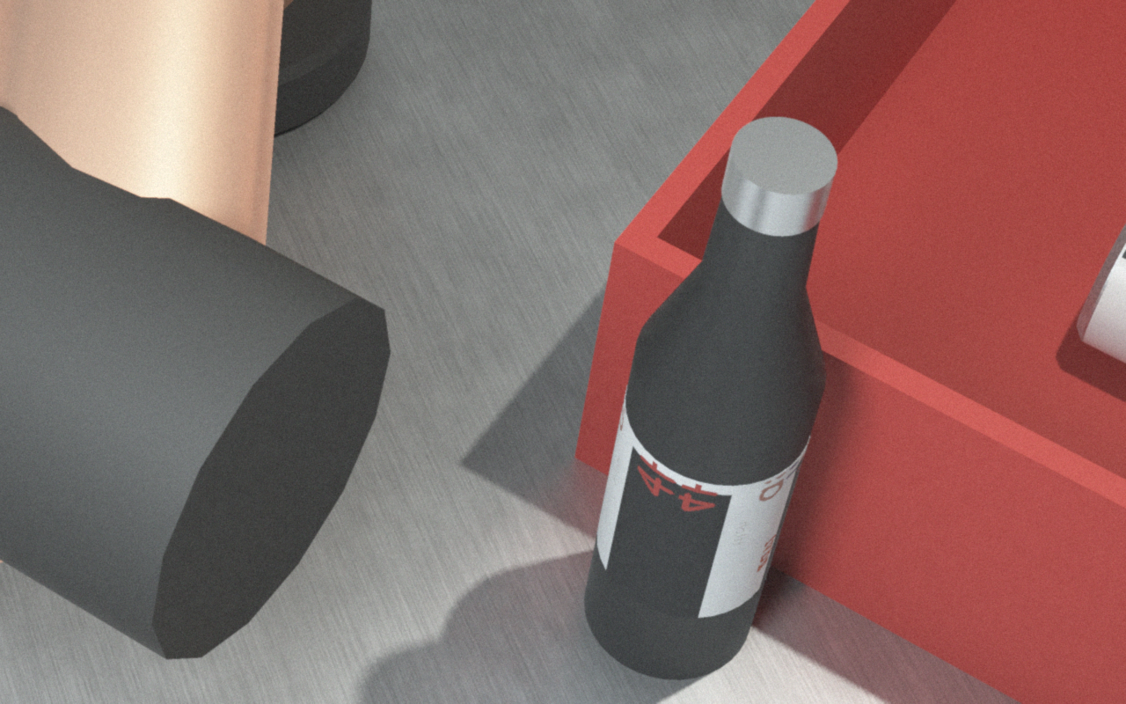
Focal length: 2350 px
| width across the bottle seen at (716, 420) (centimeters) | 5.8 |
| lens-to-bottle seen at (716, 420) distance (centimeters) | 70.6 |
